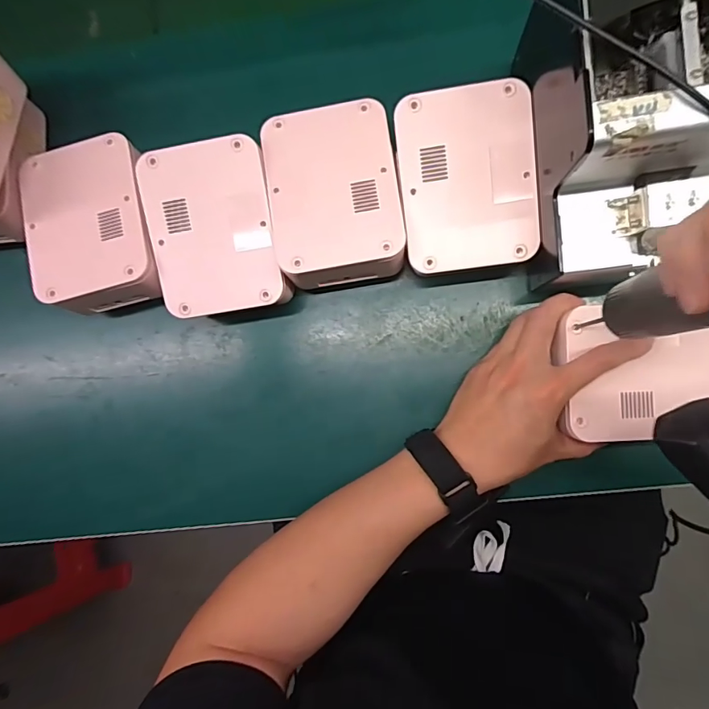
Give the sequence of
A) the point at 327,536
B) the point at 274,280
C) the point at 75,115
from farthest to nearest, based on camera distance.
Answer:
the point at 75,115 > the point at 274,280 > the point at 327,536

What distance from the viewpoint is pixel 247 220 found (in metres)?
0.366

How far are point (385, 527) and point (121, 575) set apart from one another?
113.8 centimetres

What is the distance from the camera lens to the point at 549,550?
1.525ft

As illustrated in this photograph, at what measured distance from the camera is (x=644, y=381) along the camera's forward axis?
1.063ft

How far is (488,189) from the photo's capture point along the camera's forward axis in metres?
0.345

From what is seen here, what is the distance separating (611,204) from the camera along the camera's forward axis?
0.307 metres

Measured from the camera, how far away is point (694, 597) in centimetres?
108.9

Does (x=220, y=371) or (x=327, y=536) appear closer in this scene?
(x=327, y=536)

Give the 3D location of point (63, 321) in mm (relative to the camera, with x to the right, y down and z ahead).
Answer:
(-267, -29, 437)

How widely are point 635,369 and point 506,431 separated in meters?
0.106

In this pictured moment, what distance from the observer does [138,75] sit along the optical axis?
451 mm

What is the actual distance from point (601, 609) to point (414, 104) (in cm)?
50.5

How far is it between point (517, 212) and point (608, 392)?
14.7 centimetres

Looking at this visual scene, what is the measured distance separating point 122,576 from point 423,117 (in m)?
1.289

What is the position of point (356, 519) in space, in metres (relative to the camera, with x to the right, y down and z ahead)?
(0.002, 0.120, 0.326)

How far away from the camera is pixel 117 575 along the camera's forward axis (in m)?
1.162

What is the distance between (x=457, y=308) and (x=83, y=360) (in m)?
0.344

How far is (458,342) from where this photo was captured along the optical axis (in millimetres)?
397

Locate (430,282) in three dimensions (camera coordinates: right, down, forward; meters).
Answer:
(0.065, -0.060, 0.395)

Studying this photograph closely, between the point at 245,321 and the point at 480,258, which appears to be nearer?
the point at 480,258

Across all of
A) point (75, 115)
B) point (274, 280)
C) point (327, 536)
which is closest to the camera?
point (327, 536)

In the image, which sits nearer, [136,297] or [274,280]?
[274,280]
